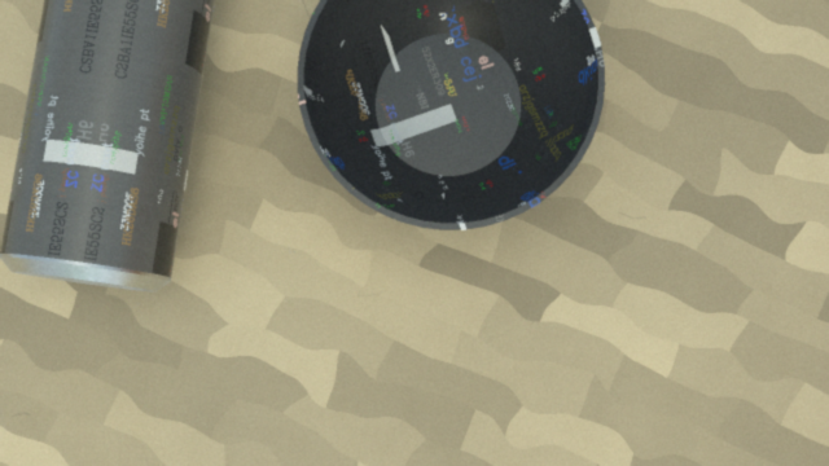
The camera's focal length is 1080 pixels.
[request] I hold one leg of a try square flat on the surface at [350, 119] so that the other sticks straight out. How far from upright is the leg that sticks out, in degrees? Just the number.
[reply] 49
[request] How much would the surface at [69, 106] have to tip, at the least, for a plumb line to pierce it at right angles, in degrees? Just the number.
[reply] 11
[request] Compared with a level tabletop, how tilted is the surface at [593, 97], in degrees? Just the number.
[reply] 77
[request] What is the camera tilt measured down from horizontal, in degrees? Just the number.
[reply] 83
